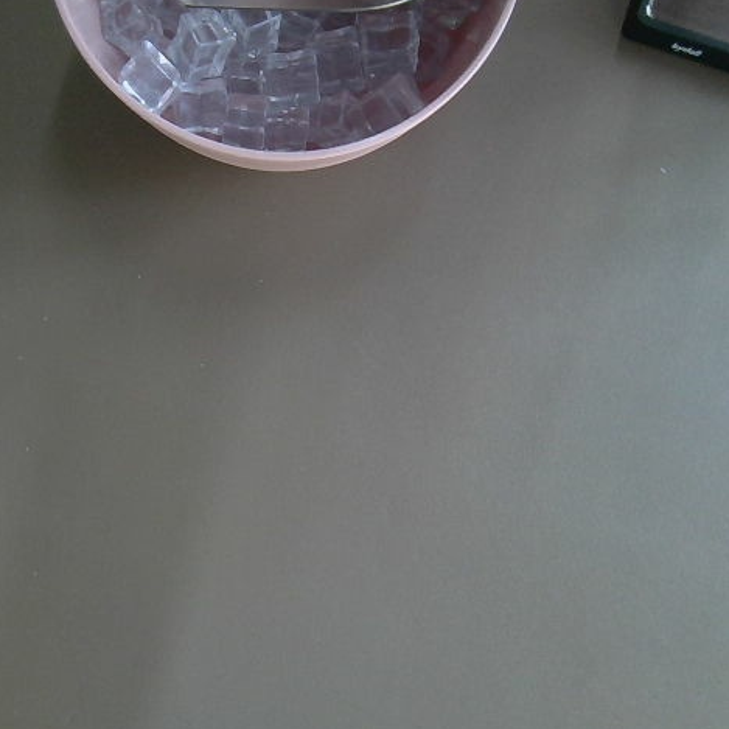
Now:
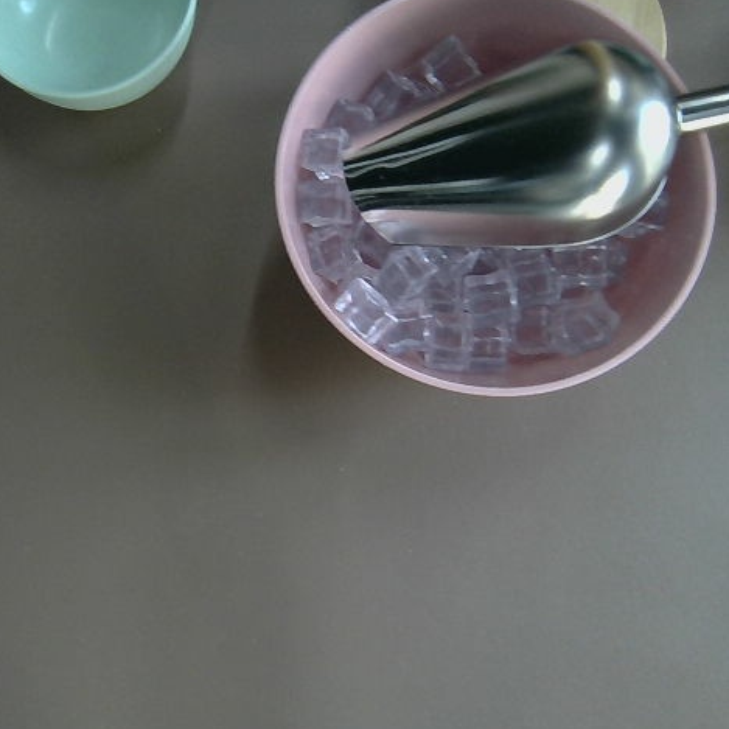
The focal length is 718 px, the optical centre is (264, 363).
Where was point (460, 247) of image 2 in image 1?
[259, 10]
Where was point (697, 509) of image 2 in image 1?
[511, 336]
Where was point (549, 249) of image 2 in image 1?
[356, 25]
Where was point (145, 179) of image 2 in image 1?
out of view
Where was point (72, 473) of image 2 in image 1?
out of view
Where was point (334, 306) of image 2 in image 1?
[119, 77]
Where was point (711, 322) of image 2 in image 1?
[545, 143]
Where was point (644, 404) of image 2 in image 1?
[467, 226]
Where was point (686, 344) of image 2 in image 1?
[516, 165]
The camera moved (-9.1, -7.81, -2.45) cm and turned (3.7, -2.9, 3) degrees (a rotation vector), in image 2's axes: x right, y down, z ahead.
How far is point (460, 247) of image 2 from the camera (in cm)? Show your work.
Match in image 1: (259, 10)
Lens distortion: small
With the camera's turn undone = (259, 10) rotated by (-3.7, 2.9, -3) degrees = (278, 66)
Shift in x = 278 − 460 = -182 px
Pixels from centre = 278 − 264 = 14 px
Depth = (focal length × move right − pixels from centre × move ahead) / shift = (718 × (-9.1) − 14 × (-2.45)) / (-182) = (-6533.8 − (-34.3)) / (-182) = -6499.5 / (-182) = 35.7 cm
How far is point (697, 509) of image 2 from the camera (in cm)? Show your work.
Match in image 1: (511, 336)
Lens distortion: small
With the camera's turn undone = (511, 336) rotated by (-3.7, 2.9, -3) degrees = (552, 368)
Shift in x = 552 − 697 = -145 px
Pixels from centre = 552 − 264 = 288 px
Depth = (focal length × move right − pixels from centre × move ahead) / shift = (718 × (-9.1) − 288 × (-2.45)) / (-145) = (-6533.8 − (-705.6)) / (-145) = -5828.2 / (-145) = 40.2 cm
